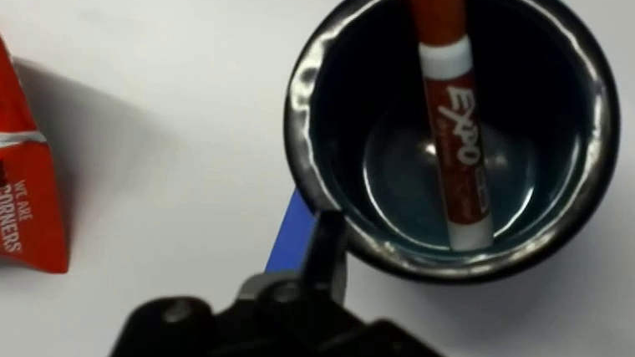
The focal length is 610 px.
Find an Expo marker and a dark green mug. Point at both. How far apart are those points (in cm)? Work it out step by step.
Expo marker: pixel (454, 145), depth: about 21.6 cm
Dark green mug: pixel (607, 112), depth: about 18.7 cm
Offset in the image plane: about 4.5 cm
Depth offset = 21.6 - 18.7 = 2.9 cm
Straight-line distance = sqrt(offset in the image plane^2 + depth offset^2) = sqrt(4.5^2 + 2.9^2) = 5.4 cm
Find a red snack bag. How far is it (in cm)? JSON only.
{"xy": [21, 195], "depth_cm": 26.4}
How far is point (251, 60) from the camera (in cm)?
30.0
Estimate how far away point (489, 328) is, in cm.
26.6
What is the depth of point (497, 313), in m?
0.267
